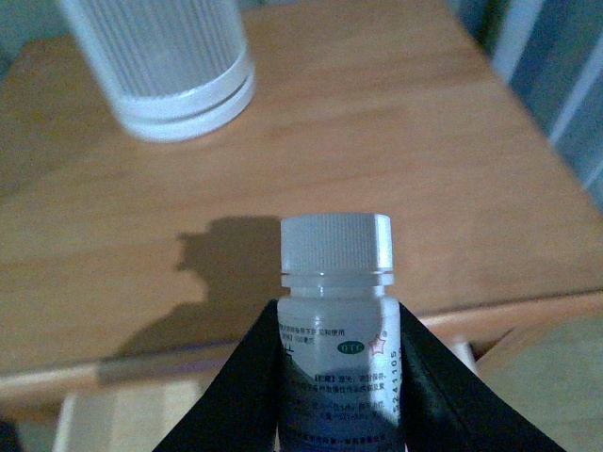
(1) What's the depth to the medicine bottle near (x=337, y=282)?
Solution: Estimated at 8.1 centimetres.
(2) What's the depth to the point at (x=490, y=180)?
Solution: Estimated at 25.3 centimetres.
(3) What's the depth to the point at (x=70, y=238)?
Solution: Estimated at 25.7 centimetres.
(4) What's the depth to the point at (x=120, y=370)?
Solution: Estimated at 20.4 centimetres.
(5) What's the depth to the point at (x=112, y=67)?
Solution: Estimated at 26.4 centimetres.
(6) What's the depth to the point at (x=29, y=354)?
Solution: Estimated at 21.2 centimetres.
